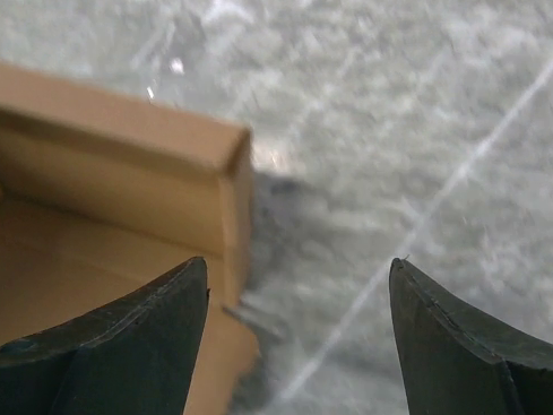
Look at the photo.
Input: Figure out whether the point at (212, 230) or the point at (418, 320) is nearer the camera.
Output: point at (418, 320)
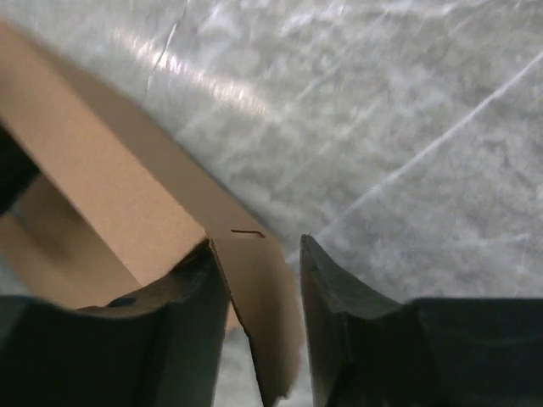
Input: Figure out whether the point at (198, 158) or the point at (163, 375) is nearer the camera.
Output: point at (163, 375)
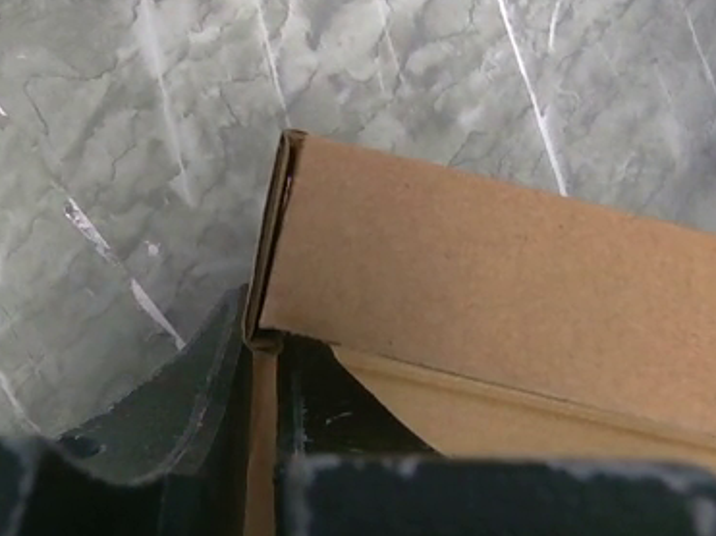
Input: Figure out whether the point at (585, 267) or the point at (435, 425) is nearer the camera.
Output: point at (585, 267)
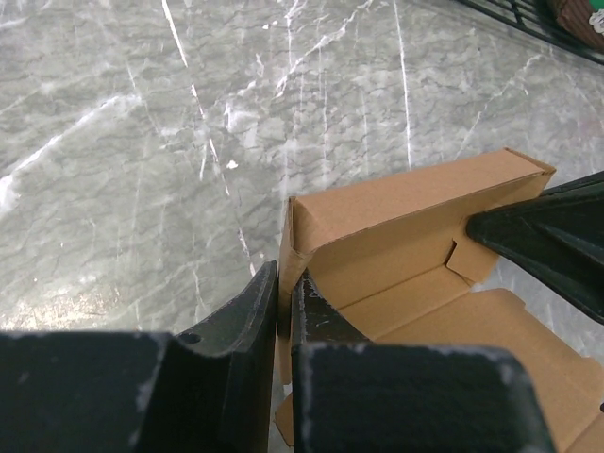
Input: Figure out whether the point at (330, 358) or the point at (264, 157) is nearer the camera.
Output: point at (330, 358)
